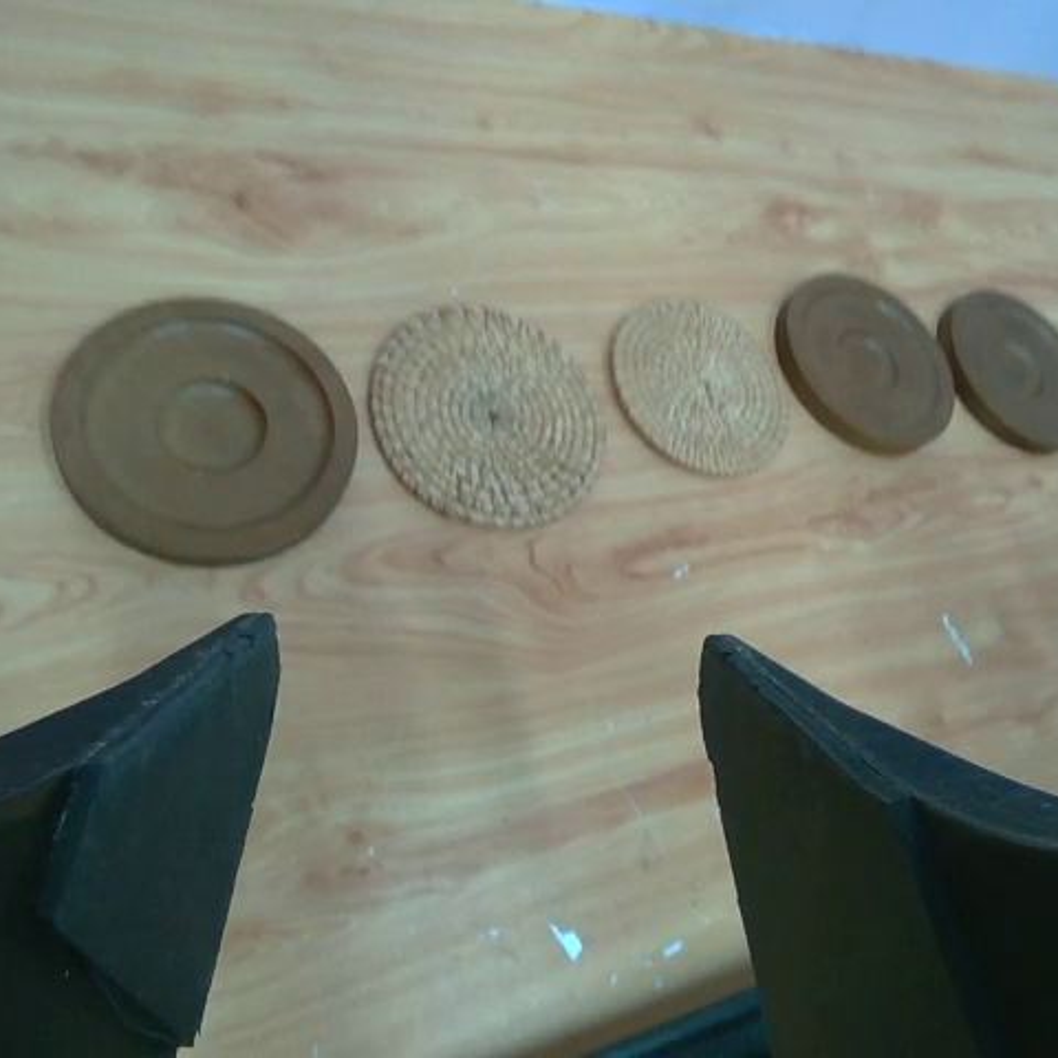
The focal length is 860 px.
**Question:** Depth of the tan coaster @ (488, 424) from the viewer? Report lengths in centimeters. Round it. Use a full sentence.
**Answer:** The tan coaster @ (488, 424) has a depth from the camera of 37 cm.

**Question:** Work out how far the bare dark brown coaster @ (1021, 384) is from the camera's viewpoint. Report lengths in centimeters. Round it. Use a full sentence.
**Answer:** The depth of the bare dark brown coaster @ (1021, 384) is 50 cm.

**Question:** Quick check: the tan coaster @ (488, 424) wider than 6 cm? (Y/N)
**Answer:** Y

